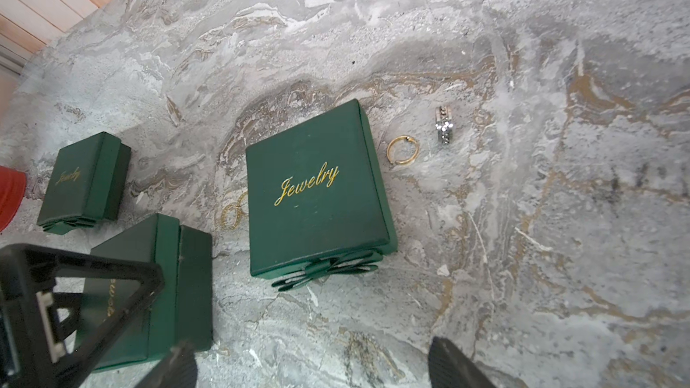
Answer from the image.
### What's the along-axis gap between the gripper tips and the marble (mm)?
52 mm along the approach axis.

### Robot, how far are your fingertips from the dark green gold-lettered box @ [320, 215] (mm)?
It measures 82 mm.

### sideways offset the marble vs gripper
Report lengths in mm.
My estimate is 124 mm right.

